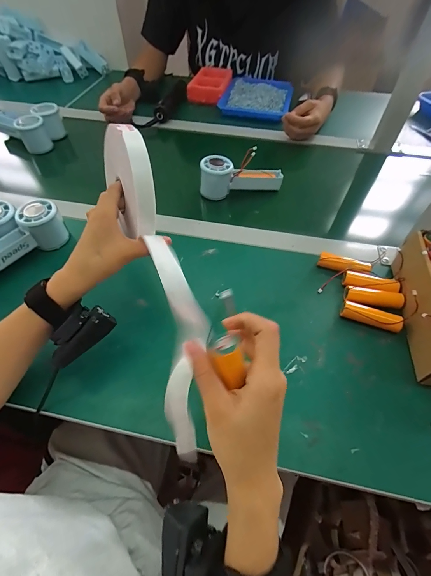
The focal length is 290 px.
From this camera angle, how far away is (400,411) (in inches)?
12.59

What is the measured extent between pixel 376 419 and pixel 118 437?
0.372m

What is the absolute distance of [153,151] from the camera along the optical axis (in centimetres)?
74.6

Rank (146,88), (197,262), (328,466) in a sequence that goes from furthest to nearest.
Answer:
1. (146,88)
2. (197,262)
3. (328,466)

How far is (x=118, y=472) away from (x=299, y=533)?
388mm

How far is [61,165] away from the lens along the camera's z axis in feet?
2.172

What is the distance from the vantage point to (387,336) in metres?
0.374

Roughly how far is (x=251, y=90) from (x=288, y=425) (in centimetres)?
83.4

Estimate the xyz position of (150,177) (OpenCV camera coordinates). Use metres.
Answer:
(-0.070, -0.120, 0.311)

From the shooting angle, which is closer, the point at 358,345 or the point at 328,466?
the point at 328,466

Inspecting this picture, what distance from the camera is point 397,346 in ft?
1.201

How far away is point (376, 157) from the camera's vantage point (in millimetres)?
643

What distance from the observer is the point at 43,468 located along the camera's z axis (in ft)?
1.541

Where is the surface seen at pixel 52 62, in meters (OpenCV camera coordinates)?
(-0.475, -0.656, 0.838)

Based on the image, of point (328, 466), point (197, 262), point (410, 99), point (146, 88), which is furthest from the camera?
point (146, 88)

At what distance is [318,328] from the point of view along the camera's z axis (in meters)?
0.379

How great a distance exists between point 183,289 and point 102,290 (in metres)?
0.205

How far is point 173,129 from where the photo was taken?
0.702 metres

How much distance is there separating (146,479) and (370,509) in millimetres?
509

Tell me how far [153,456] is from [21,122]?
686 millimetres

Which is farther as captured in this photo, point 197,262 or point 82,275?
point 197,262

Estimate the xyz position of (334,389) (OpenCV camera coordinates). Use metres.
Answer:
(0.137, 0.117, 0.332)
